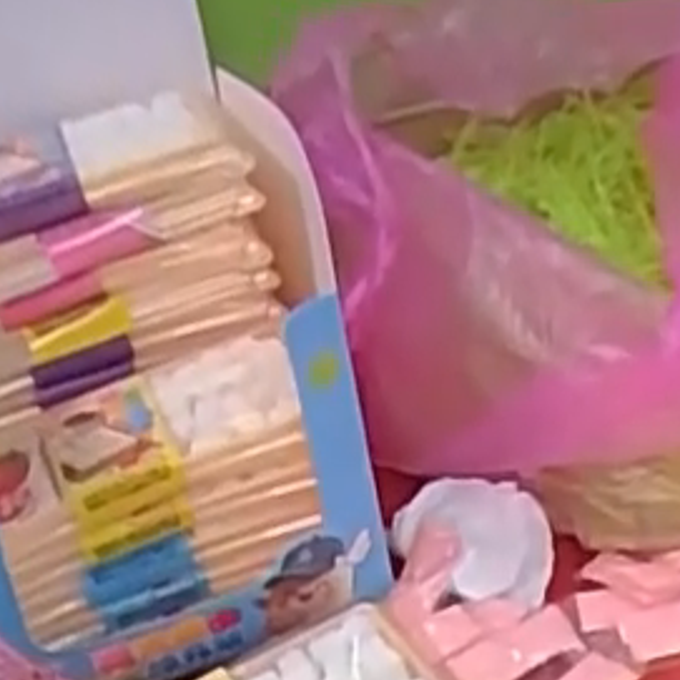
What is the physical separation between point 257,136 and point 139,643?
0.189 meters

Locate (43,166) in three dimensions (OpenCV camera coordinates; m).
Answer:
(-0.103, -0.060, 0.539)

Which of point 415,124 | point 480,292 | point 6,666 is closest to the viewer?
point 6,666

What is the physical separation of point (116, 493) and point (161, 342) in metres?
0.086

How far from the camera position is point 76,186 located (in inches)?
20.67

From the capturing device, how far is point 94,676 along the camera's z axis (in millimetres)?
496

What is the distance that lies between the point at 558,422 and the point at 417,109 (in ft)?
0.768

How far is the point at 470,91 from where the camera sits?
66.2 centimetres

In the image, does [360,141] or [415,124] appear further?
[415,124]

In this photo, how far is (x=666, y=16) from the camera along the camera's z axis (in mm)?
576

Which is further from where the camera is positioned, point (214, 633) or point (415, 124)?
point (415, 124)

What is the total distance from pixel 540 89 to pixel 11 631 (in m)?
0.317

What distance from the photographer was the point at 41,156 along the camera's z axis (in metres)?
0.549

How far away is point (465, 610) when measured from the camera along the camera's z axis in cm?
51.0

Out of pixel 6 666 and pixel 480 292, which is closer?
pixel 6 666

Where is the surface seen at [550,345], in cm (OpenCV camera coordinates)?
(7.5, 0.2, 52.8)

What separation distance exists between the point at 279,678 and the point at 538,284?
0.168m

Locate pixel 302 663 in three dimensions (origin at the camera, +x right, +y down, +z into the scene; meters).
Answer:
(-0.012, 0.107, 0.489)

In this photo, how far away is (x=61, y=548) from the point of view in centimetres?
49.6

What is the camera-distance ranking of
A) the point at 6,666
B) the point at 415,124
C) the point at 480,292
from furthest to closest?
1. the point at 415,124
2. the point at 480,292
3. the point at 6,666

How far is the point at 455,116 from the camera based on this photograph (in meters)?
0.666

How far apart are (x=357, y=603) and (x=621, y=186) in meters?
0.226

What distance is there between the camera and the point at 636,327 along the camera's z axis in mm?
514
